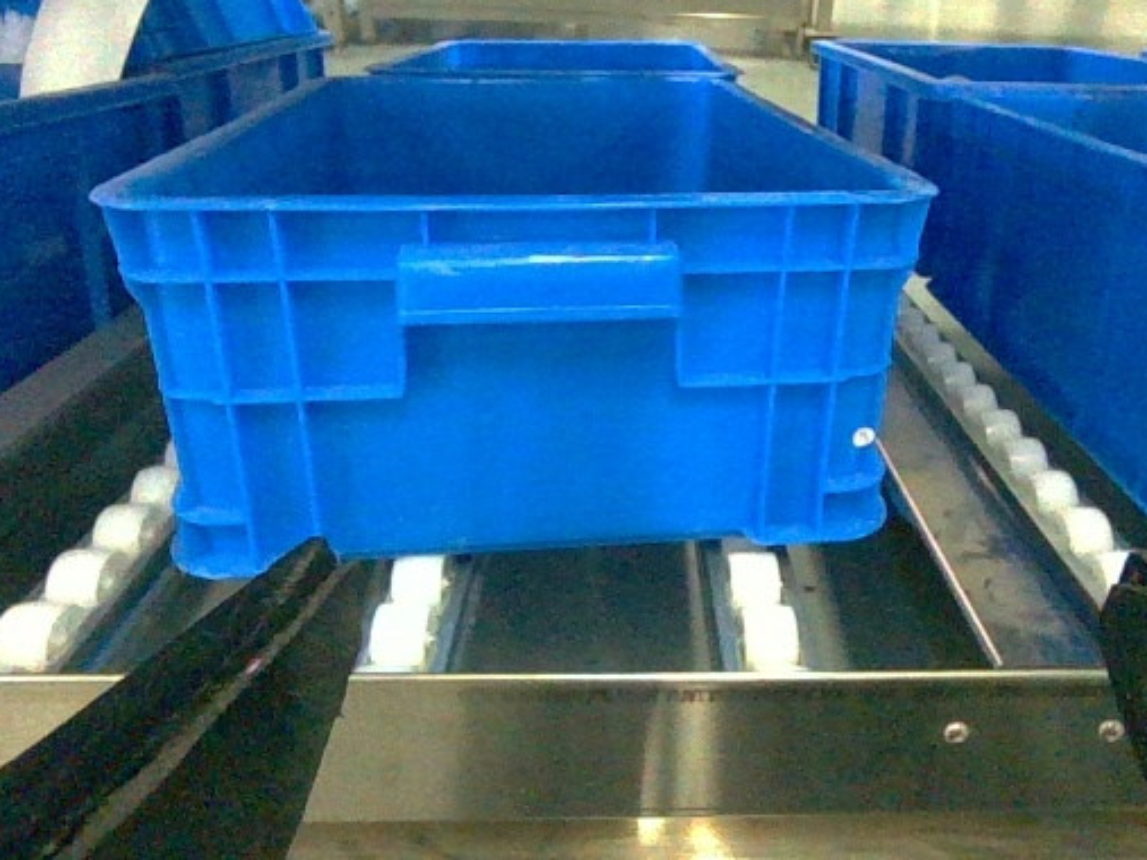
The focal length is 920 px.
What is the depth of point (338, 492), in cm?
36.5
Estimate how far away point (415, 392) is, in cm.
35.1
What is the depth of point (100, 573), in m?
0.388
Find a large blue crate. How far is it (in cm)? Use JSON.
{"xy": [485, 315], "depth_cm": 32.5}
